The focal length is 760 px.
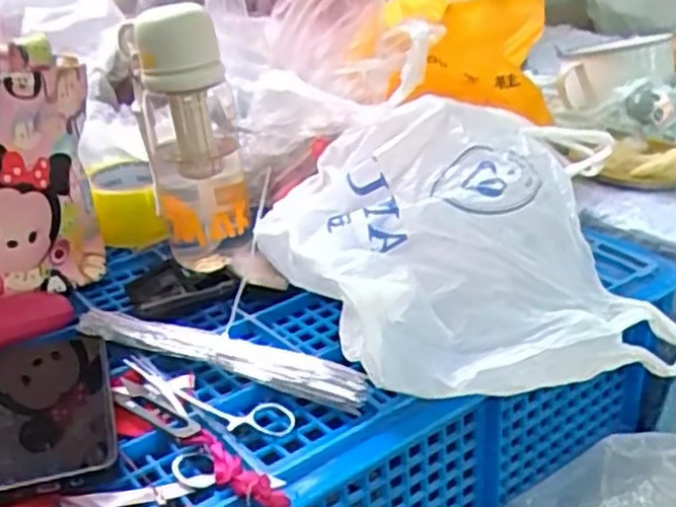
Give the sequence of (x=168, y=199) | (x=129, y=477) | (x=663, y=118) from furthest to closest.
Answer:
(x=663, y=118) → (x=168, y=199) → (x=129, y=477)

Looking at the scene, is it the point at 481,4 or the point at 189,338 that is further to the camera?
the point at 481,4

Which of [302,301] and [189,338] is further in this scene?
[302,301]

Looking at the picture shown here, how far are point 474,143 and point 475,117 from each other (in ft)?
0.082

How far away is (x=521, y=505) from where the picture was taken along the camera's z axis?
0.544 m

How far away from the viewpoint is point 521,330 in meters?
0.510

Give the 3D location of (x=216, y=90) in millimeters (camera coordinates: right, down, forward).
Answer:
(-105, -140, 651)

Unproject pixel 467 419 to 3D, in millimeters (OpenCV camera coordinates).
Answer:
(92, 117, 535)

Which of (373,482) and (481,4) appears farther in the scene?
(481,4)

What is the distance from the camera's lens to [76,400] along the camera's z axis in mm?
684

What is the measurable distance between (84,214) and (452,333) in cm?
34.3

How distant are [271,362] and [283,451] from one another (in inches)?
2.68

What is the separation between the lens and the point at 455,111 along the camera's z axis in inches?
22.54

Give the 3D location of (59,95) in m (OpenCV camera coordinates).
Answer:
(-0.219, -0.124, 0.594)

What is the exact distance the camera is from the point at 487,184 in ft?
1.723

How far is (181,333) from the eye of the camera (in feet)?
1.853

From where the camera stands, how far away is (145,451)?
47.8 cm

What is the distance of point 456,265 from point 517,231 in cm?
4.7

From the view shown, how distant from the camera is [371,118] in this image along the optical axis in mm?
603

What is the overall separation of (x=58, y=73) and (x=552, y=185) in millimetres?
385

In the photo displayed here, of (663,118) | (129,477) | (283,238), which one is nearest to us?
(129,477)

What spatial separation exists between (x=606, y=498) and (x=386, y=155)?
0.292m

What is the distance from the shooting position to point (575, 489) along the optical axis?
0.546 meters
